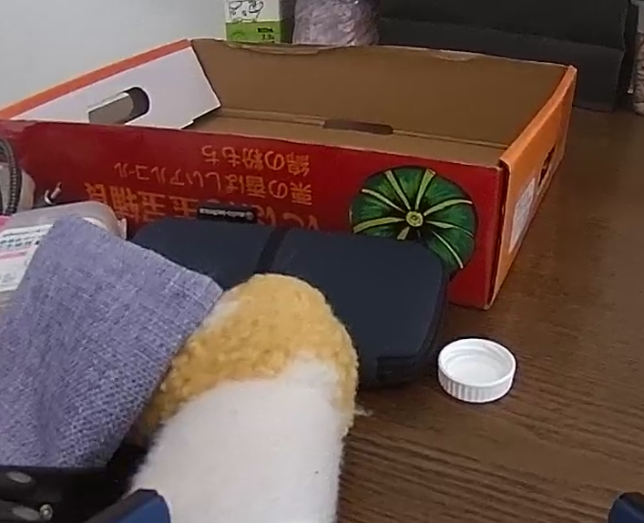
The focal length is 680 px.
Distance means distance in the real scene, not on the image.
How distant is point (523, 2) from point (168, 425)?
56.2cm

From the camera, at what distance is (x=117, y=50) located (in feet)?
3.542

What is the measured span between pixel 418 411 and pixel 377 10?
0.603 m

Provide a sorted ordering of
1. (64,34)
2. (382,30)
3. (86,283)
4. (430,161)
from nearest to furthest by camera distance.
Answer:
(86,283)
(430,161)
(382,30)
(64,34)

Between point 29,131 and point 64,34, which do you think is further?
point 64,34

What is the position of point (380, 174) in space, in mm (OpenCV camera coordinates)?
(25, -38, 294)

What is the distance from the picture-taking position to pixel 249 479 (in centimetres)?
16.4

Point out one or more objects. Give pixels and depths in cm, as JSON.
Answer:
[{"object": "plush toy", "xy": [255, 479], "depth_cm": 16.5}]

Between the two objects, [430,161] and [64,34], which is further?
[64,34]

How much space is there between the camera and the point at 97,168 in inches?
14.51

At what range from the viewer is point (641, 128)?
0.556 metres

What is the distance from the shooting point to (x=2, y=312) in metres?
0.251

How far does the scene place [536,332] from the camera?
290 mm

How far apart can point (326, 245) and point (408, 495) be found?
11.2 centimetres

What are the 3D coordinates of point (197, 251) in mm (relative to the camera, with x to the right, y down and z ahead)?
(-53, -5, 286)

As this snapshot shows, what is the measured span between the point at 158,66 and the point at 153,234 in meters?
0.285

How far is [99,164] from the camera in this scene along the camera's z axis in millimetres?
367

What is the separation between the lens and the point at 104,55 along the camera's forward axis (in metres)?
1.097
